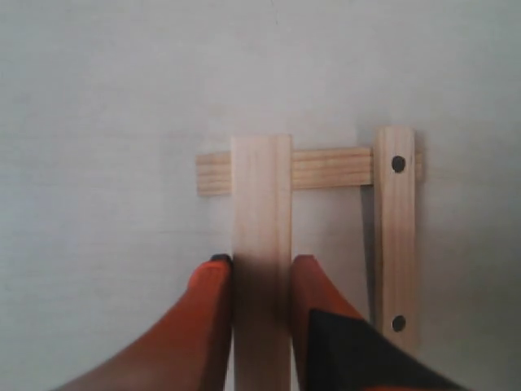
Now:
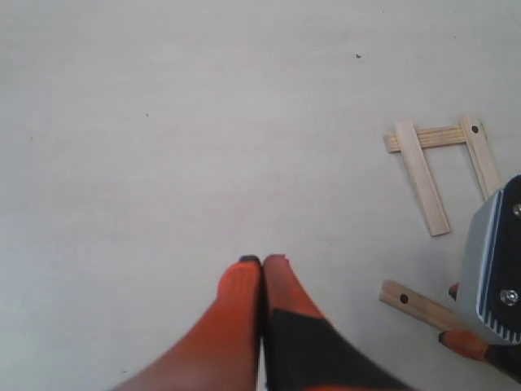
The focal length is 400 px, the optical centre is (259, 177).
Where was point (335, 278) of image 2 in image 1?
out of view
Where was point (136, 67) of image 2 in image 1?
out of view
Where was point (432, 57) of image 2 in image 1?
out of view
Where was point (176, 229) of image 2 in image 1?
out of view
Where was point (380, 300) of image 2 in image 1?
out of view
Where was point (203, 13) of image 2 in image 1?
out of view
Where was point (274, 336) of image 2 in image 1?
on the gripper
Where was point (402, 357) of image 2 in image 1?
out of view
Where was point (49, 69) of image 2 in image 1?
out of view
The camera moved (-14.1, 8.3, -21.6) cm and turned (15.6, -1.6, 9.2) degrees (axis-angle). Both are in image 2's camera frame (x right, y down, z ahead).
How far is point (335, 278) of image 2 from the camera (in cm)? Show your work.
Same point in image 1: out of view, so can't triangulate
Depth ~ 33.4 cm
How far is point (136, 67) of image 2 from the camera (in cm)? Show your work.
Same point in image 1: out of view, so can't triangulate
Depth ~ 36.2 cm
